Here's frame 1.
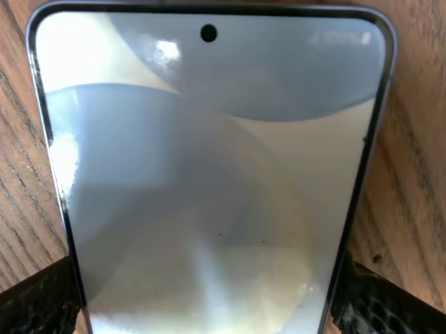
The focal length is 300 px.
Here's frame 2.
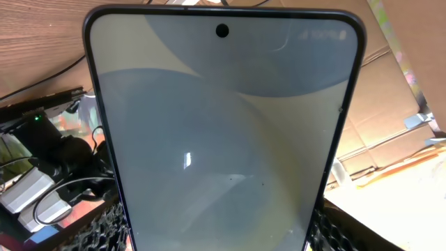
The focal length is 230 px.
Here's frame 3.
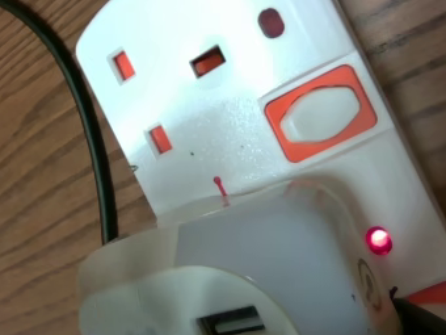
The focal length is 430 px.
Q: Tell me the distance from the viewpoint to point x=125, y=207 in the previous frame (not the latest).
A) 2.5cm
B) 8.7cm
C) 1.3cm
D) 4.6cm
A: B) 8.7cm
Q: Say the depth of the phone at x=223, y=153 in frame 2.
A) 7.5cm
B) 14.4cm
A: A) 7.5cm
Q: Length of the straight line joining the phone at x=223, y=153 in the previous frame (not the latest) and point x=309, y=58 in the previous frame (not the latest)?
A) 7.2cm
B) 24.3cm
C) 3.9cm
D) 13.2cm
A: C) 3.9cm
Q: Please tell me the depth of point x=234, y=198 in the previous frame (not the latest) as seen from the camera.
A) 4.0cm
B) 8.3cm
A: B) 8.3cm
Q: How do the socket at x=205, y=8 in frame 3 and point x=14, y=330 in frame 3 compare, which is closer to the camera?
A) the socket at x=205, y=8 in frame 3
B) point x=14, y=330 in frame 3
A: A) the socket at x=205, y=8 in frame 3
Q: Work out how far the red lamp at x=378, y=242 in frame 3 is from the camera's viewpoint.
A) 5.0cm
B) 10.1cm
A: B) 10.1cm
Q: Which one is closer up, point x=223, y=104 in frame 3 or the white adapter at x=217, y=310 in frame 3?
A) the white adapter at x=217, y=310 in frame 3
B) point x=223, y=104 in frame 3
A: A) the white adapter at x=217, y=310 in frame 3
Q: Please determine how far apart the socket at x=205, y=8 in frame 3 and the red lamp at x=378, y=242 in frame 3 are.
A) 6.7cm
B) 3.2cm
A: A) 6.7cm
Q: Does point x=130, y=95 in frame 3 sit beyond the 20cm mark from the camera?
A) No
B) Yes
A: A) No
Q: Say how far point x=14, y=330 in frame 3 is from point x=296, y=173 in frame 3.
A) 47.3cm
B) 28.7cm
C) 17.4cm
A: C) 17.4cm
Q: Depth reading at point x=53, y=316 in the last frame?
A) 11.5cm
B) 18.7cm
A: B) 18.7cm
